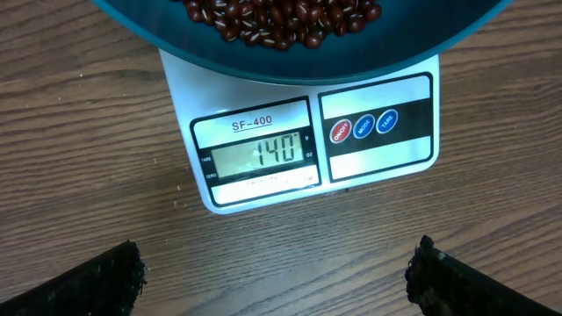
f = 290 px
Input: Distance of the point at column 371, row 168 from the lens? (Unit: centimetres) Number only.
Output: 18.2
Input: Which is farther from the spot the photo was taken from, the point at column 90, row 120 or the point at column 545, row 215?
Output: point at column 545, row 215
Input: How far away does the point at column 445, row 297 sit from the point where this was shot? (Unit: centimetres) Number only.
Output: 8.1
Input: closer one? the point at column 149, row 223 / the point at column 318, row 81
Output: point at column 318, row 81
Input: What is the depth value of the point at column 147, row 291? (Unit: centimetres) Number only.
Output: 20.1
